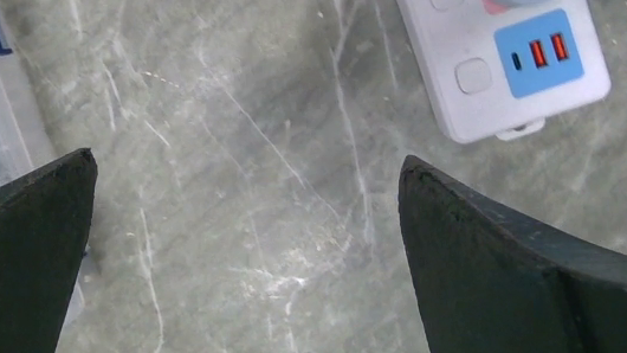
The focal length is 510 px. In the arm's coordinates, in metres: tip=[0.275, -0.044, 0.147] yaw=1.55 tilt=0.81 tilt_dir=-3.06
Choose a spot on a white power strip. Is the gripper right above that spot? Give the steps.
White power strip: at (510, 61)
Going straight down, the gripper lands at: (282, 114)
Error right in the picture: about 0.109 m
Error up in the picture: about 0.031 m
Picture right, in the arm's axes = (cos(yaw), sin(yaw)) = (cos(1.55), sin(1.55)) = (0.021, 1.000)
Picture up, in the arm's axes = (-sin(yaw), cos(yaw)) = (-1.000, 0.021)
Move = error right * picture right + error up * picture up = 0.109 * (0.021, 1.000) + 0.031 * (-1.000, 0.021) = (-0.029, 0.110) m
Target = tip + move = (0.275, -0.044) + (-0.029, 0.110) = (0.246, 0.066) m
Length of the move = sqrt((-0.029)^2 + 0.110^2) = 0.114 m
Lined up (within 0.02 m)? 0.114 >= 0.02, so no
